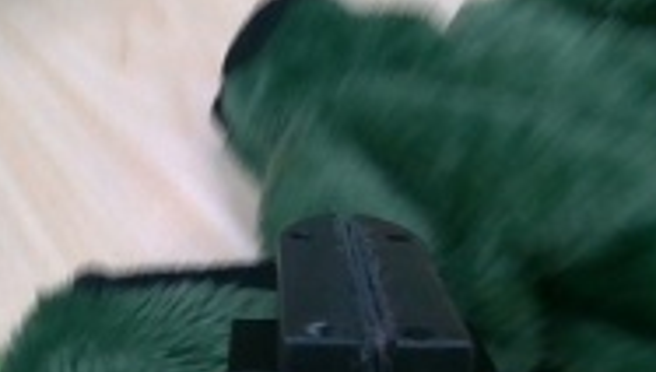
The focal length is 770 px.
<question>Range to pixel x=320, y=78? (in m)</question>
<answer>0.176 m</answer>
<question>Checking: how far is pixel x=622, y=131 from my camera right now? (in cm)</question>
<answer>14.6 cm</answer>
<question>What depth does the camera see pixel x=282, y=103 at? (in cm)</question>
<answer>17.7 cm</answer>
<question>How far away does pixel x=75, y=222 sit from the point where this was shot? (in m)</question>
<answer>0.208 m</answer>
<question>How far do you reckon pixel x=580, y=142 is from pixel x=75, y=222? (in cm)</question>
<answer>13.4 cm</answer>
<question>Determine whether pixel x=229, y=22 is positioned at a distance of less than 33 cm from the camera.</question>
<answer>yes</answer>
